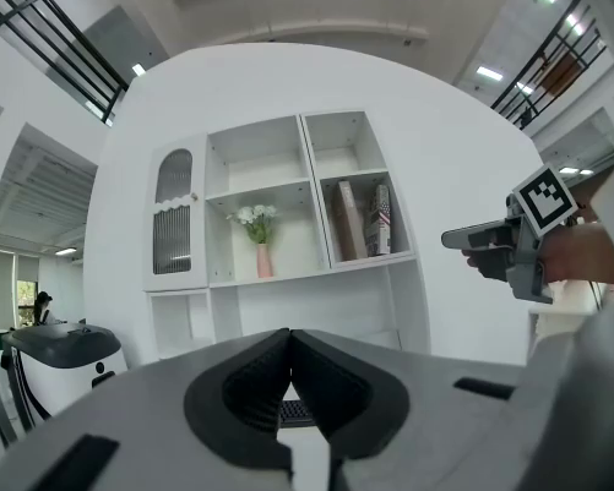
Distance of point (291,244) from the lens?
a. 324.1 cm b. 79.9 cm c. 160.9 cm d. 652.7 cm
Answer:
b
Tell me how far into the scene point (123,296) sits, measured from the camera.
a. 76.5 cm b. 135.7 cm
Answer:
a
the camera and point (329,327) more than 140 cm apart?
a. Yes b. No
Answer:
b
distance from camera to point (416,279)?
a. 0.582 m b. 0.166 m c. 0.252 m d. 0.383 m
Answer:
a
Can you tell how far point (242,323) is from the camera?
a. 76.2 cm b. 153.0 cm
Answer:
a
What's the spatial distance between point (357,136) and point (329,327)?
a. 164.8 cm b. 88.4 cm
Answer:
b
